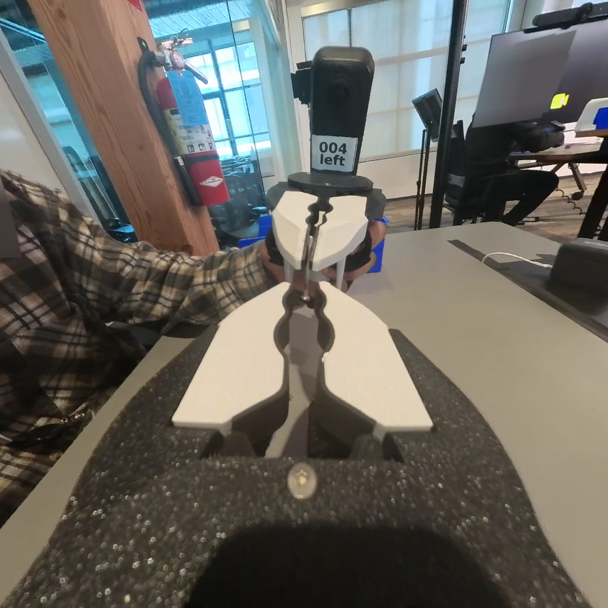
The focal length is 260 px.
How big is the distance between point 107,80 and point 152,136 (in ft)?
0.425

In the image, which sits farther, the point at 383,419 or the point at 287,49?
the point at 287,49

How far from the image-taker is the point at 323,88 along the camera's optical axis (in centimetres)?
18.8

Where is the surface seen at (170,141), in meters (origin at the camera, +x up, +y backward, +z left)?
(0.424, -0.667, 0.348)

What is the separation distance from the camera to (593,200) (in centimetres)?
181.4

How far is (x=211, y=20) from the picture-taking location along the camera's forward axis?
10.669ft

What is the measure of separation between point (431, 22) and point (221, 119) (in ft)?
11.059

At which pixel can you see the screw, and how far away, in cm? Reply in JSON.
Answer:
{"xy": [309, 250], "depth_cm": 14.0}

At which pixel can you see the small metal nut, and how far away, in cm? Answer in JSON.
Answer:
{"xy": [306, 297], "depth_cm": 16.7}

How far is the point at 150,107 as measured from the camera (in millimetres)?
617

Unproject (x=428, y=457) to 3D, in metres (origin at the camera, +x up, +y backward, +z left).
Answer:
(-0.034, -0.057, -0.028)

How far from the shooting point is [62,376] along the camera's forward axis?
328mm

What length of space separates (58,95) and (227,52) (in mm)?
2256

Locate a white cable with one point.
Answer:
(519, 257)

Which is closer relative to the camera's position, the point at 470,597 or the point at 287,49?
the point at 470,597

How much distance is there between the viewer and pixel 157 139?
0.657m

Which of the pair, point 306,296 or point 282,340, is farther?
point 306,296

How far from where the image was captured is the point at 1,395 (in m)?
0.277

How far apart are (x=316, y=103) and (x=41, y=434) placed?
17.54 inches

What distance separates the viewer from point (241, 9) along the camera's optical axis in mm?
3111
